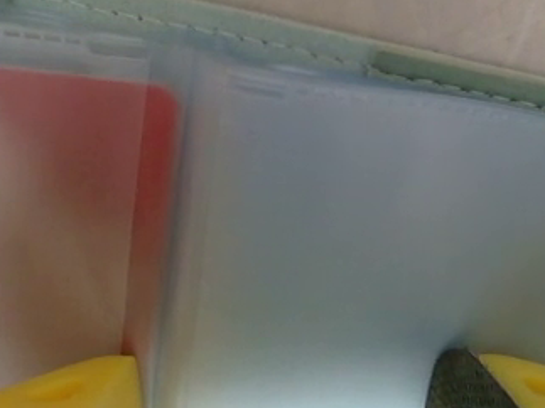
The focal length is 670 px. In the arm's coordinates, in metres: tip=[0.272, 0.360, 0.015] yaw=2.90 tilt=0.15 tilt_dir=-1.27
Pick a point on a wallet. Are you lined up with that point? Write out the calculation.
Wallet: at (282, 209)
Spot straight below the gripper: (301, 387)
Gap right in the image ≈ -0.001 m
Gap up in the image ≈ 0.031 m
Image right, in the arm's axes = (cos(yaw), sin(yaw)) = (cos(2.90), sin(2.90)) = (-0.971, 0.239)
Image up, in the arm's axes = (-sin(yaw), cos(yaw)) = (-0.239, -0.971)
Move = gap right × image right + gap up × image up = -0.001 × (-0.971, 0.239) + 0.031 × (-0.239, -0.971) = (-0.006, -0.030) m
Goal = tip + move = (0.272, 0.360) + (-0.006, -0.030) = (0.266, 0.330) m
Length of the move = √((-0.006)² + (-0.030)²) = 0.031 m
Lined up (within 0.02 m)? 0.031 ≥ 0.02, so no
